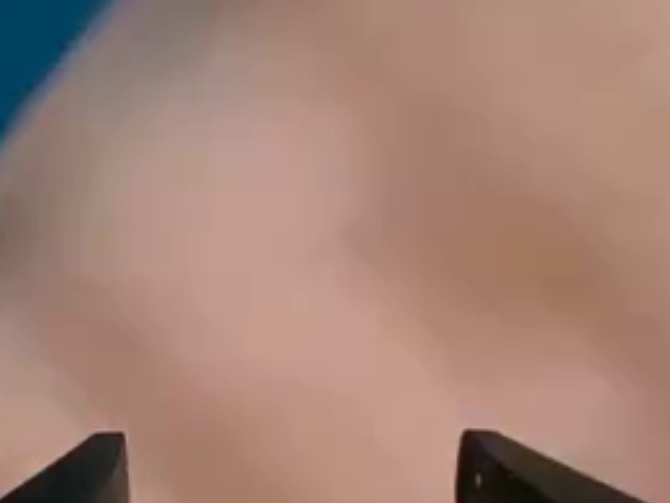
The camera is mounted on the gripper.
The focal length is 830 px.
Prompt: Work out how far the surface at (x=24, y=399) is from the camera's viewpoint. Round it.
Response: ~28 cm

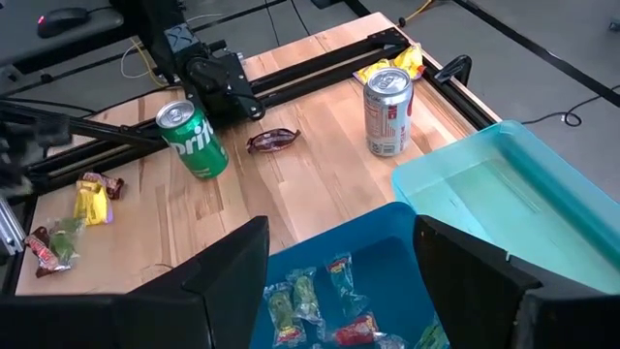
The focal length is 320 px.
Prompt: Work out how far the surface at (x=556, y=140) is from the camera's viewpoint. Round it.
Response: ~146 cm

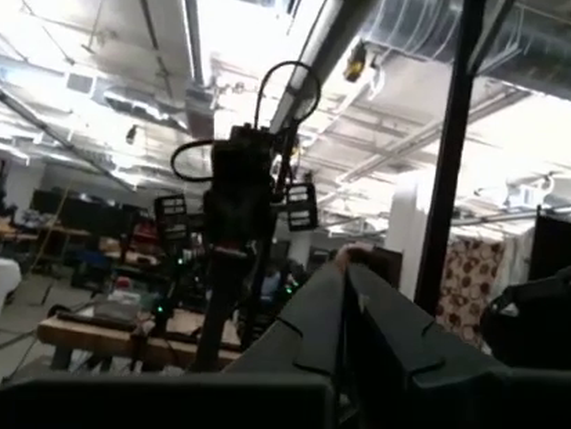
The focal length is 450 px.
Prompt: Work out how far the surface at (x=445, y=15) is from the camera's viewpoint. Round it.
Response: ~204 cm

